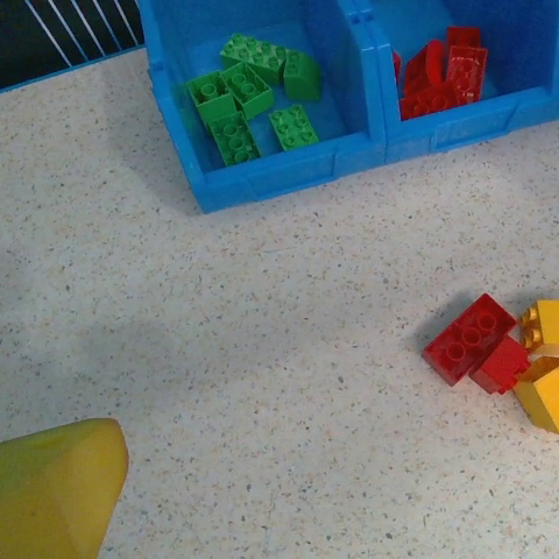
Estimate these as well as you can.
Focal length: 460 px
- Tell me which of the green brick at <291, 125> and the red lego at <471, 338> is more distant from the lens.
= green brick
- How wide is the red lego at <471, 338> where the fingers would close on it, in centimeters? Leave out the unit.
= 3.3
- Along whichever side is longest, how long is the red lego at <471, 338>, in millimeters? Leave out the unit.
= 67
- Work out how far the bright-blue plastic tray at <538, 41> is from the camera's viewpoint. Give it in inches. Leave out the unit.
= 14.2
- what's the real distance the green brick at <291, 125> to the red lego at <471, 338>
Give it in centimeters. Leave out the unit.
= 23.4
